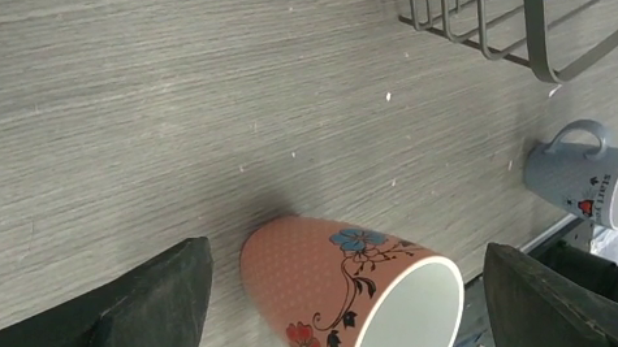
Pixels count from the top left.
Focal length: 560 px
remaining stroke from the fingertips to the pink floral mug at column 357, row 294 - 0.03 m
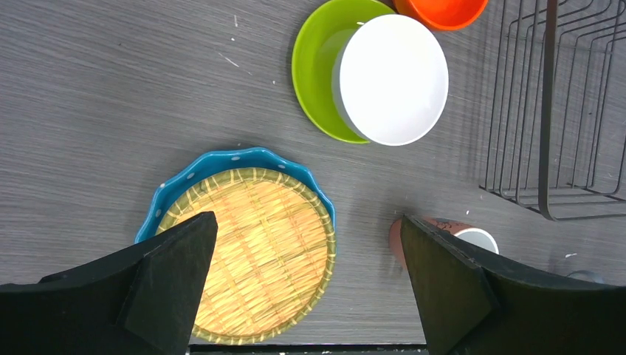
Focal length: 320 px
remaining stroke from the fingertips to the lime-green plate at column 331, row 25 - 0.25 m
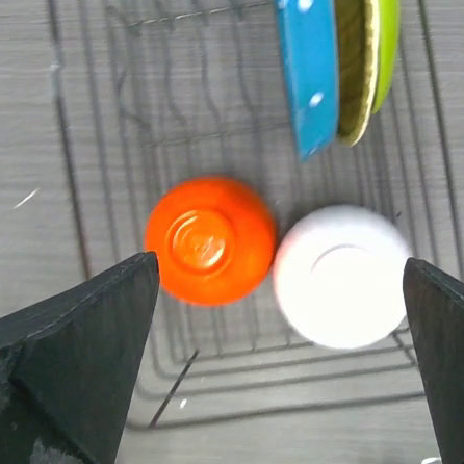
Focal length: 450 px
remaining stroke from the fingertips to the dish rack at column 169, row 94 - 0.27 m
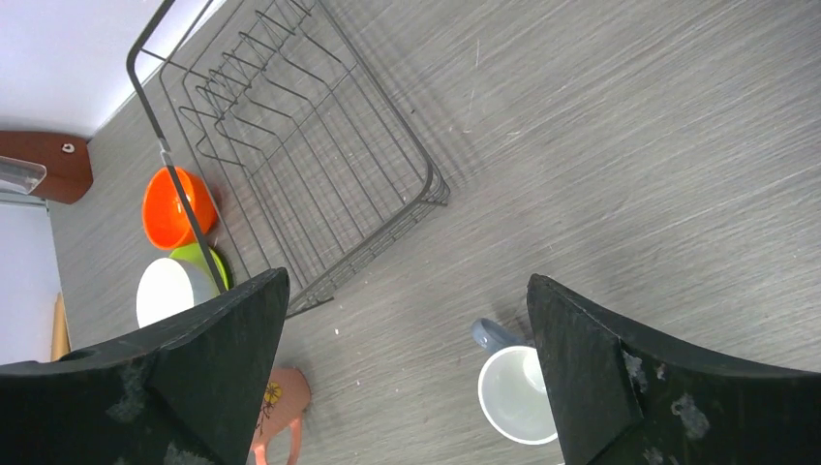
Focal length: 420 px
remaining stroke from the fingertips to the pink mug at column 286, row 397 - 0.07 m
